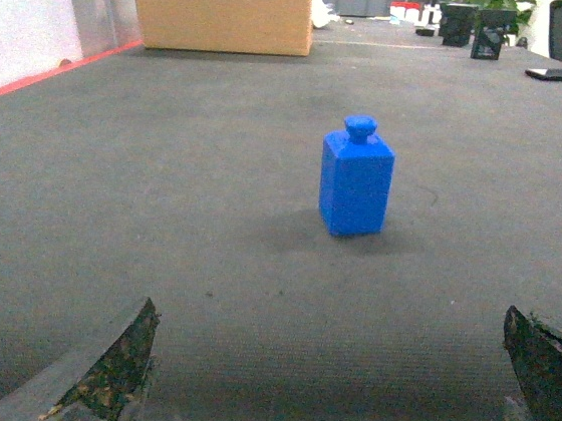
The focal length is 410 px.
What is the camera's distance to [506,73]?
3.315ft

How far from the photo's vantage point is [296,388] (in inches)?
9.11

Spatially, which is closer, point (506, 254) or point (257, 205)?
point (506, 254)

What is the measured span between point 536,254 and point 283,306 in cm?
20.9

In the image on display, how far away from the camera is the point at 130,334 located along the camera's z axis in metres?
0.09

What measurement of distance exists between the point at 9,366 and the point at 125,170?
0.24 meters

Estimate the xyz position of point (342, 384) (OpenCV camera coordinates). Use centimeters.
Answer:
(3.6, 10.3, 23.4)

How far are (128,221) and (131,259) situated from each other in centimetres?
5.6

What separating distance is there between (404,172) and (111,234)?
0.30 m

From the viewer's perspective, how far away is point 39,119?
58.9 centimetres

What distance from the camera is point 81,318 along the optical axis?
0.25 meters

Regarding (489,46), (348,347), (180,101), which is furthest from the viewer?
(489,46)

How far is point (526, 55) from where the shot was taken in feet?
4.30

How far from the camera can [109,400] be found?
77 mm

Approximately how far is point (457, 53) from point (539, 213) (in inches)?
43.85

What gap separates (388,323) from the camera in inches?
9.98

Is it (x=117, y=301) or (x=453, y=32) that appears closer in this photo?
(x=117, y=301)

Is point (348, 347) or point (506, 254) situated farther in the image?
point (506, 254)

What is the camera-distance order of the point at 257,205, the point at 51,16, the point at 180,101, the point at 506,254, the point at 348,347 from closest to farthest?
the point at 348,347
the point at 506,254
the point at 257,205
the point at 180,101
the point at 51,16

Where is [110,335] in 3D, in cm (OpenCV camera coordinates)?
(-3.4, 2.5, 8.3)

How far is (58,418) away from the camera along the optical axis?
0.205 feet

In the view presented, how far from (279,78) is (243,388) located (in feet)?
2.42

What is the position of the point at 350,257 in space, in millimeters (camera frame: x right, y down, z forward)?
(53, 36, 307)
